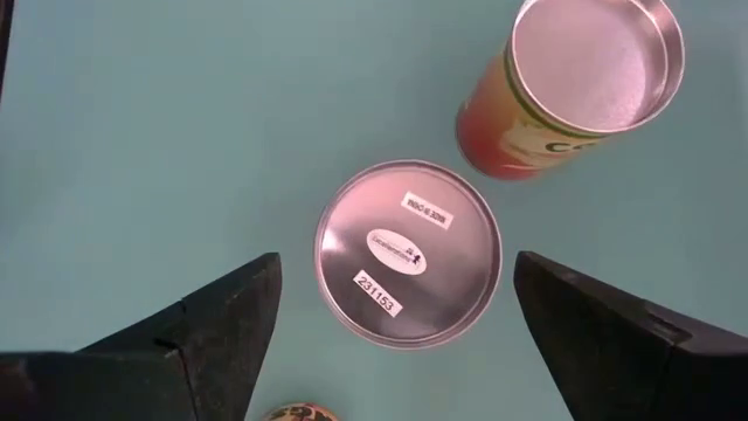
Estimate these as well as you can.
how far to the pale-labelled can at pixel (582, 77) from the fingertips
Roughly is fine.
108 mm
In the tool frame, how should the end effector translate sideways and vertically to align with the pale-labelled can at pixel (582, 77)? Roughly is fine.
right: 72 mm; up: 52 mm
